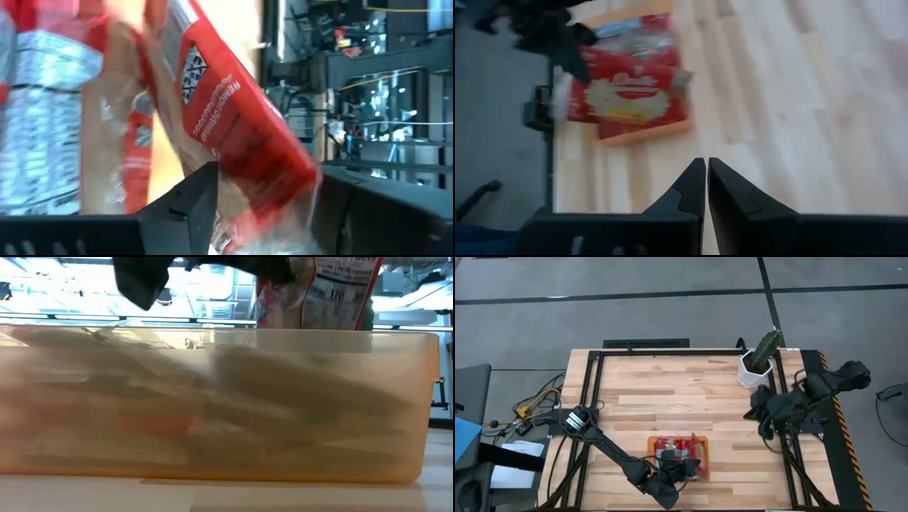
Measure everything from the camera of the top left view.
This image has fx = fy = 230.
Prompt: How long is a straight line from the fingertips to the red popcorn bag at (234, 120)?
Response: About 3.0cm from the red popcorn bag at (234, 120).

